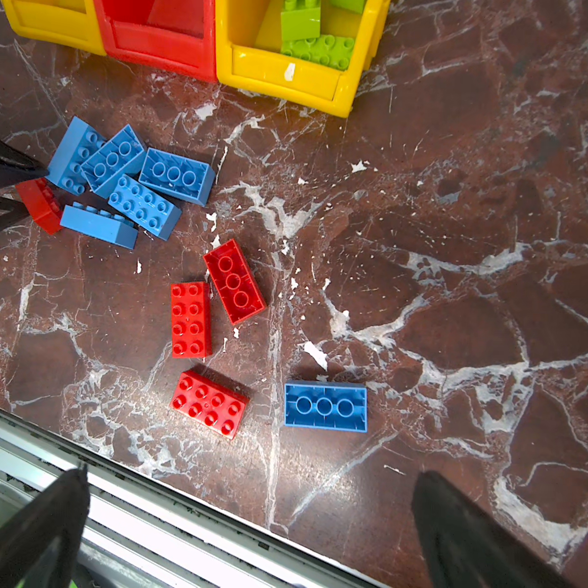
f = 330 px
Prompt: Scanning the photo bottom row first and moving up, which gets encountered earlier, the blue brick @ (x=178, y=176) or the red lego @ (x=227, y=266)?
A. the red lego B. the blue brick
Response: A.

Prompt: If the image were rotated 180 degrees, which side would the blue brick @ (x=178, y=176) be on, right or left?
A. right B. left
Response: A.

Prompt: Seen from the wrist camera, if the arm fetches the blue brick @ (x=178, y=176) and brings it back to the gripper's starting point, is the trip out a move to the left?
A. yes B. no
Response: A.

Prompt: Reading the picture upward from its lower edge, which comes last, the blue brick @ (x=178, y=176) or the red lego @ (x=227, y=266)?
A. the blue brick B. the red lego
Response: A.

